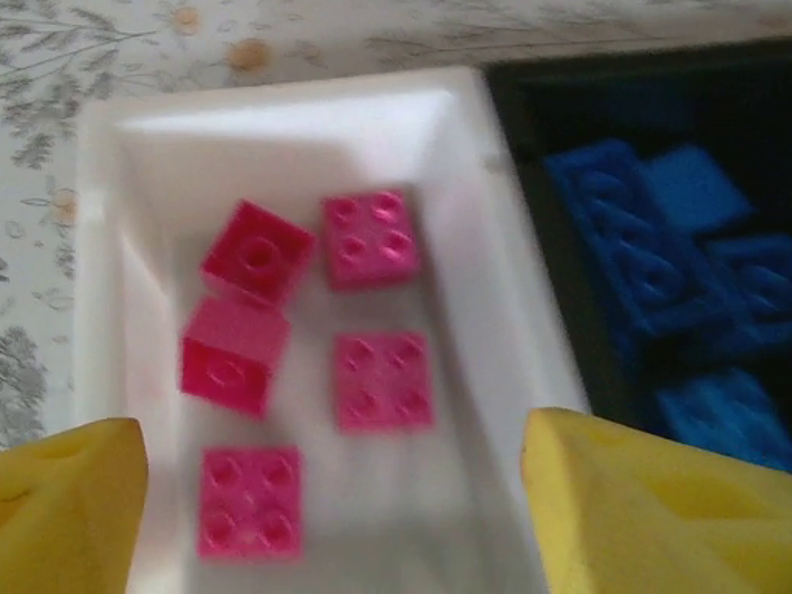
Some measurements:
With the gripper as reference, the white rectangular plastic tray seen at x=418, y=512 sits to the right.
Lining my fingers up with the pink lego seen at x=381, y=368 takes a sideways move of 18 mm to the right.
To grasp the studs-up pink brick seen at x=249, y=486, the jaws have to slide left.
